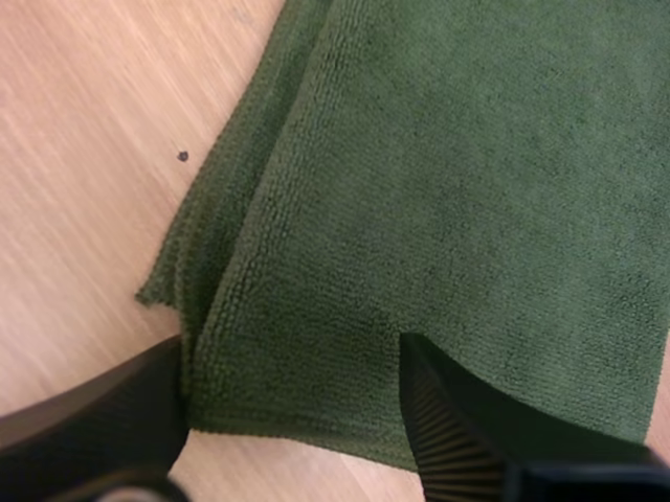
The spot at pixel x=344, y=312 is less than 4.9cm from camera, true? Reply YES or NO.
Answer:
NO
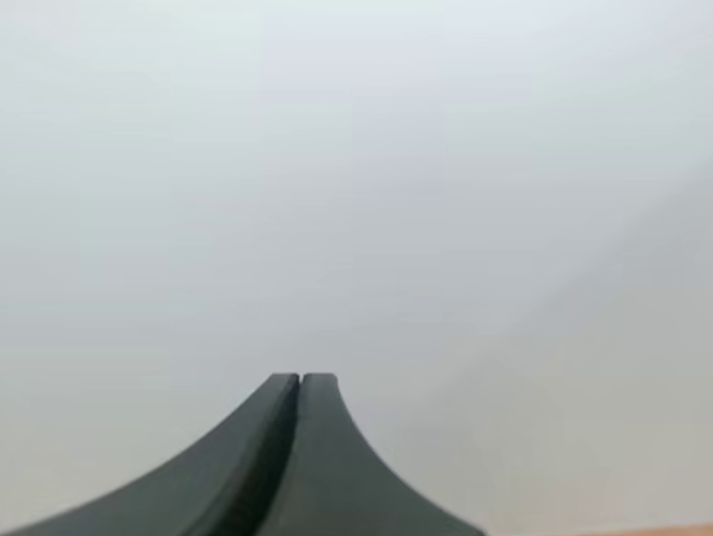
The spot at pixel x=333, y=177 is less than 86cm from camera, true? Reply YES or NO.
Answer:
YES
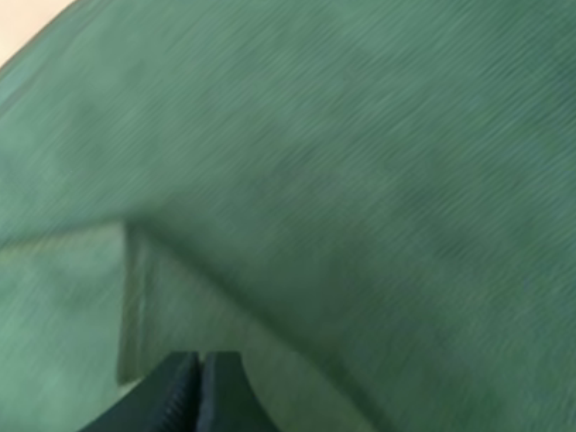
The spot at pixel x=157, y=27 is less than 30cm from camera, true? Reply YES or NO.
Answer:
YES
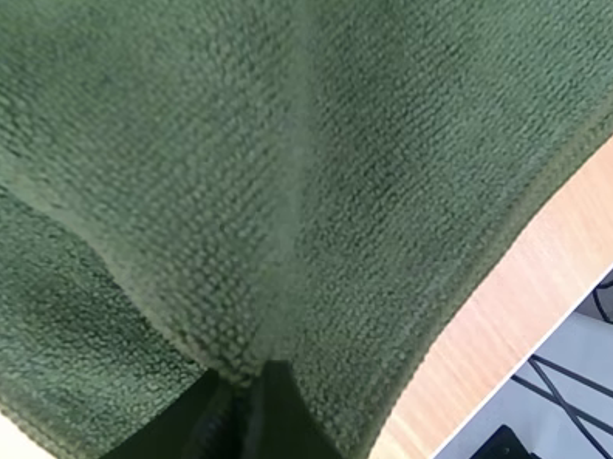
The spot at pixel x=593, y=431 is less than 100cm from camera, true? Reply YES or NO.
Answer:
YES
